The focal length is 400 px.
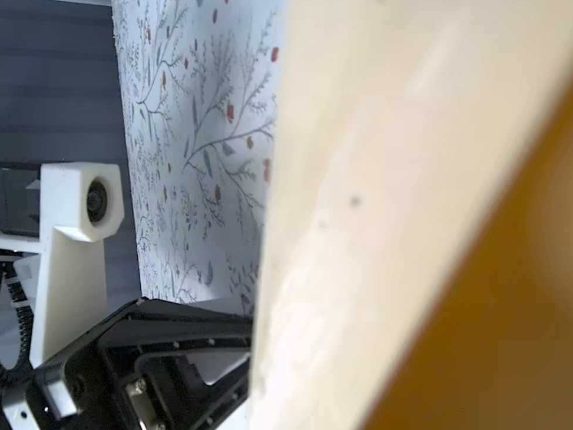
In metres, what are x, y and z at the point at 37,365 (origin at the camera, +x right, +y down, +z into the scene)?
(-0.110, 0.062, 0.161)

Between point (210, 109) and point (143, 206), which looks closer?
point (210, 109)

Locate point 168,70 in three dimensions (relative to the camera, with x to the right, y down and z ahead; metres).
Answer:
(-0.105, -0.116, 0.349)

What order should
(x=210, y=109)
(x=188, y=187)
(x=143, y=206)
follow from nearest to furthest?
(x=210, y=109) < (x=188, y=187) < (x=143, y=206)

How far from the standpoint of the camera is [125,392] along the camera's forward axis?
0.160 m

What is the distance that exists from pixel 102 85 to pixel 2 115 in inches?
6.66

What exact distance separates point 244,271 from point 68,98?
24.25 inches

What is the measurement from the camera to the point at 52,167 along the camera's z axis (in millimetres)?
158

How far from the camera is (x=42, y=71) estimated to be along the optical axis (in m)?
0.662

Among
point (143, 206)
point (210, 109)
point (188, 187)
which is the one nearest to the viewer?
point (210, 109)

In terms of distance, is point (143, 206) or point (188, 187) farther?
point (143, 206)

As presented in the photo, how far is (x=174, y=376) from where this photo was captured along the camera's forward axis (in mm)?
178

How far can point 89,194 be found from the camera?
170 mm

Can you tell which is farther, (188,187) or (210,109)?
(188,187)

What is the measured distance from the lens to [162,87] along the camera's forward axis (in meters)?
0.372

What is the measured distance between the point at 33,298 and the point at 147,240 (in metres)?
0.395

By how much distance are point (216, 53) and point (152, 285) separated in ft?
1.257

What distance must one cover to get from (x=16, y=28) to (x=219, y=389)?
725 millimetres

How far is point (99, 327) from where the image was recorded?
176mm

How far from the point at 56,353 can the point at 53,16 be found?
2.288 ft

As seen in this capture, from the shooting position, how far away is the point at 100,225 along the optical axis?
17.6cm

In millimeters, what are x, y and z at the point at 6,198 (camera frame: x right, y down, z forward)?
(-121, -7, 162)

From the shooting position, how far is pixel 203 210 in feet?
0.963
